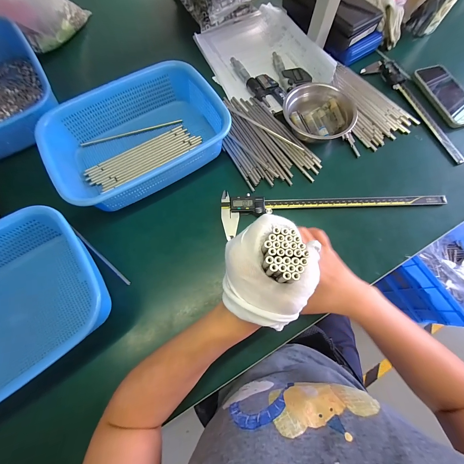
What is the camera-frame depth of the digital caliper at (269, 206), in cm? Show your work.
Opposite edges: (220, 200), (444, 204)
Physical size across the line of sight ≈ 38.8 cm
Size in the image = √((444 − 220)² + (204 − 200)²) = 224 px
Focal length ≈ 220 px
Depth = focal length × physical size ÷ size in the image = 220 × 38.8 ÷ 224 = 38.1 cm
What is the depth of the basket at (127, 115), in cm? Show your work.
Opposite edges: (50, 179), (218, 95)
Physical size across the line of sight ≈ 33.4 cm
Size in the image = √((218 − 50)² + (179 − 95)²) = 188 px
Depth = focal length × physical size ÷ size in the image = 220 × 33.4 ÷ 188 = 39.1 cm
